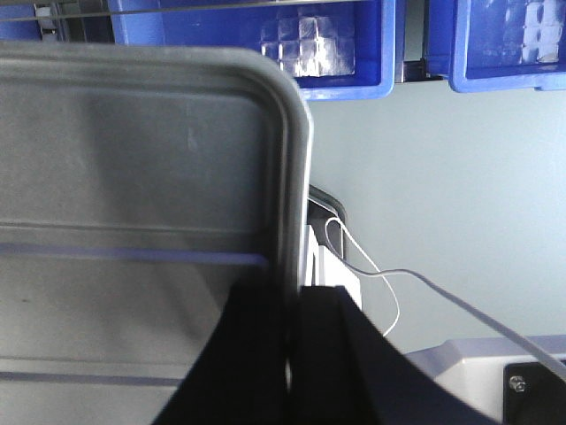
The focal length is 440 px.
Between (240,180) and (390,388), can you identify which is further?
(240,180)

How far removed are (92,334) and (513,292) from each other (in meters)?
1.175

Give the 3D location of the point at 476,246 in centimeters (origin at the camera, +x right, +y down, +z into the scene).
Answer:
(44.7, 11.0, 102.8)

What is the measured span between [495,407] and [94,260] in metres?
0.366

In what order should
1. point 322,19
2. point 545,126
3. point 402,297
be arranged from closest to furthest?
point 322,19 < point 545,126 < point 402,297

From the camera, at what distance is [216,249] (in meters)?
0.125

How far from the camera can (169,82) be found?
11.3 centimetres

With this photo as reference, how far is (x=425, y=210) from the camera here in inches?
39.14

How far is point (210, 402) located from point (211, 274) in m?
0.056

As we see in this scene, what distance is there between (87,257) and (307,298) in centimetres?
6.6

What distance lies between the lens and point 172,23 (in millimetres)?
772

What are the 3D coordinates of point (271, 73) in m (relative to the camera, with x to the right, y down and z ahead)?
(-0.003, -0.031, 0.108)

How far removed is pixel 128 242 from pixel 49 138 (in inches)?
1.35

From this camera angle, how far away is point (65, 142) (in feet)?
0.380

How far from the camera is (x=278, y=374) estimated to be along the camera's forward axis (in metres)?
0.082

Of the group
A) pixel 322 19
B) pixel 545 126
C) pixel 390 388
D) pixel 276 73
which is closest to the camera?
pixel 390 388

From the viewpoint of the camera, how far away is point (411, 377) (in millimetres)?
80

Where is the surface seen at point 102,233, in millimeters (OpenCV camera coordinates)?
(-51, 10, 126)

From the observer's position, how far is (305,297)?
0.114 metres

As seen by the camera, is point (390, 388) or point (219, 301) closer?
point (390, 388)

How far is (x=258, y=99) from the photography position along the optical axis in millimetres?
114

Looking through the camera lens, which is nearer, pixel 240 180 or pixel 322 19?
pixel 240 180

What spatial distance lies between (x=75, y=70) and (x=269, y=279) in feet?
0.243
